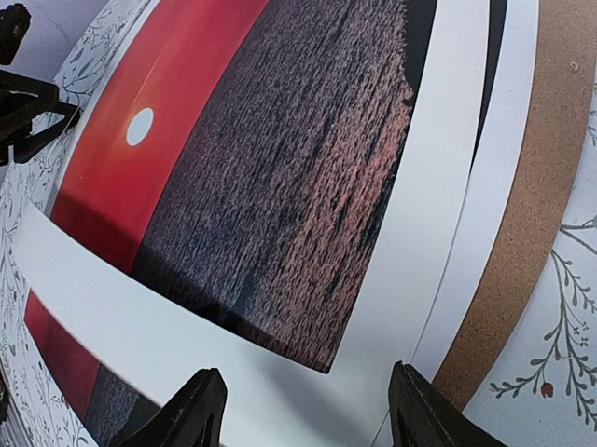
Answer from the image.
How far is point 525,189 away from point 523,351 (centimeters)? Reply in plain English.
approx 5.7 cm

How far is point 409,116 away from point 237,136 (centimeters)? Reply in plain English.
approx 7.9 cm

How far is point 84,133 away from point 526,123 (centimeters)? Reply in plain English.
approx 29.1 cm

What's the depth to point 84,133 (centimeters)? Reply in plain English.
Close to 21.4 cm.

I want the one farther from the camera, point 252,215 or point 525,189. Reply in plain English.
I think point 252,215.

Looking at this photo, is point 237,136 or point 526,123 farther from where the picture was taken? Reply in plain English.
point 237,136

